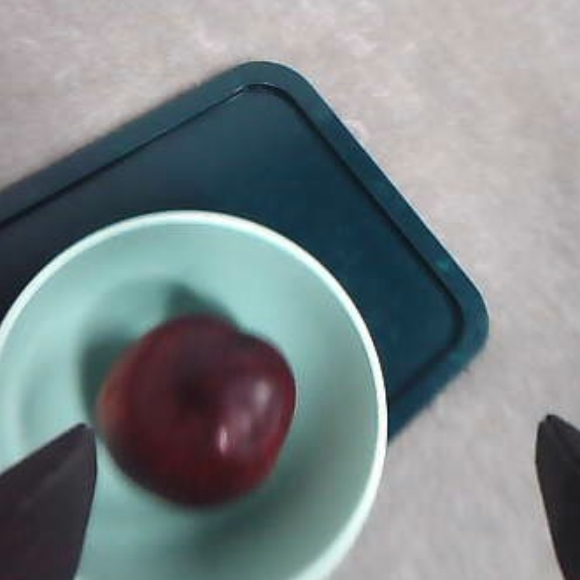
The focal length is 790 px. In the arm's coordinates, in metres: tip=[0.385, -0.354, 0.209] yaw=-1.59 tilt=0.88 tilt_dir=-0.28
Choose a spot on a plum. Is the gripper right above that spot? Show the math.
Plum: pixel (197, 410)
Going straight down, the gripper lands at: (180, 559)
Offset right in the image ≈ -0.004 m
Offset up in the image ≈ 0.037 m
Image right, in the arm's axes = (cos(yaw), sin(yaw)) = (cos(-1.59), sin(-1.59)) = (-0.019, -1.000)
Image up, in the arm's axes = (-sin(yaw), cos(yaw)) = (1.000, -0.019)
Move = offset right · image right + offset up · image up = -0.004 · (-0.019, -1.000) + 0.037 · (1.000, -0.019) = (0.037, 0.003) m
Goal = tip + move = (0.385, -0.354) + (0.037, 0.003) = (0.422, -0.351) m
Distance to move = √(0.037² + 0.003²) = 0.037 m
Lined up (within 0.02 m)? 0.037 ≥ 0.02, so no
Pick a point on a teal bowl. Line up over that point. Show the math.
Teal bowl: pixel (332, 488)
Going straight down, the gripper lands at: (180, 559)
Offset right in the image ≈ 0.044 m
Offset up in the image ≈ 0.020 m
Image right, in the arm's axes = (cos(yaw), sin(yaw)) = (cos(-1.59), sin(-1.59)) = (-0.019, -1.000)
Image up, in the arm's axes = (-sin(yaw), cos(yaw)) = (1.000, -0.019)
Move = offset right · image right + offset up · image up = 0.044 · (-0.019, -1.000) + 0.020 · (1.000, -0.019) = (0.019, -0.044) m
Goal = tip + move = (0.385, -0.354) + (0.019, -0.044) = (0.404, -0.398) m
Distance to move = √(0.019² + (-0.044)²) = 0.048 m
Lined up before the move (within 0.02 m)? 0.048 ≥ 0.02, so no
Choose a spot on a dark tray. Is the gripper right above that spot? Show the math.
Dark tray: pixel (349, 207)
Going straight down, the gripper lands at: (180, 559)
Offset right in the image ≈ 0.062 m
Offset up in the image ≈ 0.146 m
Image right, in the arm's axes = (cos(yaw), sin(yaw)) = (cos(-1.59), sin(-1.59)) = (-0.019, -1.000)
Image up, in the arm's axes = (-sin(yaw), cos(yaw)) = (1.000, -0.019)
Move = offset right · image right + offset up · image up = 0.062 · (-0.019, -1.000) + 0.146 · (1.000, -0.019) = (0.145, -0.065) m
Goal = tip + move = (0.385, -0.354) + (0.145, -0.065) = (0.530, -0.419) m
Distance to move = √(0.145² + (-0.065)²) = 0.159 m
Lined up (within 0.02 m)? 0.159 ≥ 0.02, so no
